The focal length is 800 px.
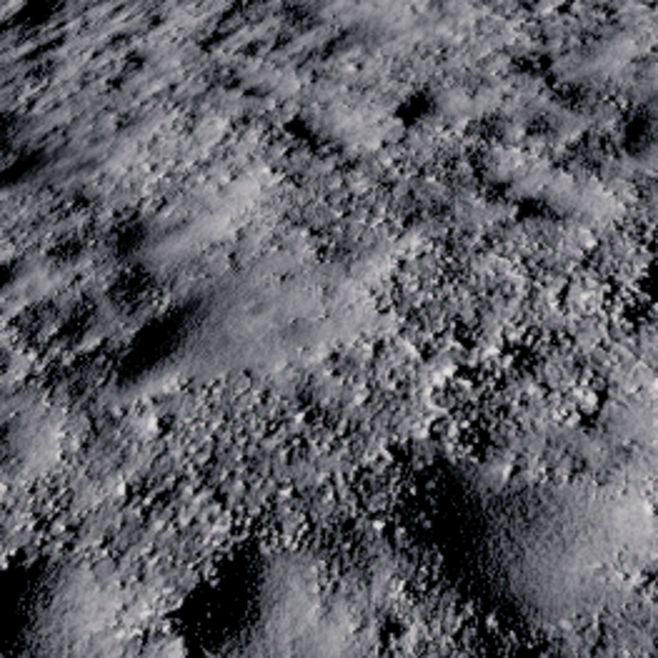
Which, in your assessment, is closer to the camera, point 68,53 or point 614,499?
point 614,499

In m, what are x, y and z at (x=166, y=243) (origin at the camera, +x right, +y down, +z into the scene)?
(-1.35, -0.66, 6.69)

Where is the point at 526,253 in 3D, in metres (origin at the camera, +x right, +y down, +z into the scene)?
(1.21, -0.41, 5.86)

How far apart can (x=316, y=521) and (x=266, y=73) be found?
6.93 meters

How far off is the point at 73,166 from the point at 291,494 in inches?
221

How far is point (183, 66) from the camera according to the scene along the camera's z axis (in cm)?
1052

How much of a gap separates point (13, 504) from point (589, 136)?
5281mm

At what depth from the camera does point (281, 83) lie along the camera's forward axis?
369 inches

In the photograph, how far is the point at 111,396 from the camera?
4911 millimetres

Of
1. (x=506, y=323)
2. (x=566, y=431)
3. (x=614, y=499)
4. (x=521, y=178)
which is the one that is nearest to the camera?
(x=614, y=499)

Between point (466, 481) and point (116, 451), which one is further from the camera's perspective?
point (116, 451)

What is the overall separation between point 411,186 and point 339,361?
2289 millimetres

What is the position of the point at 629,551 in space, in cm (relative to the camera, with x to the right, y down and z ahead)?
(127, 99, 369)

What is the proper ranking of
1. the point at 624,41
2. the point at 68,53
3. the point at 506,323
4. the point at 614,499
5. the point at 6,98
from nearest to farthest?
the point at 614,499
the point at 506,323
the point at 624,41
the point at 6,98
the point at 68,53

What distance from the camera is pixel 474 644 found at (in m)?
3.27

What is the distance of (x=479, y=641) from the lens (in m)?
3.28

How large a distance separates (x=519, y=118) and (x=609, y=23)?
6.74 ft

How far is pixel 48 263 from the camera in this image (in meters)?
6.60

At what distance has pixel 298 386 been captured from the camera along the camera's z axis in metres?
4.88

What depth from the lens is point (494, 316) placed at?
5299 millimetres

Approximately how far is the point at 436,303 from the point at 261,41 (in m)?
6.39

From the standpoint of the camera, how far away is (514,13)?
32.3 feet

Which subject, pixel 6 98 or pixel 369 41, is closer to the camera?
pixel 369 41
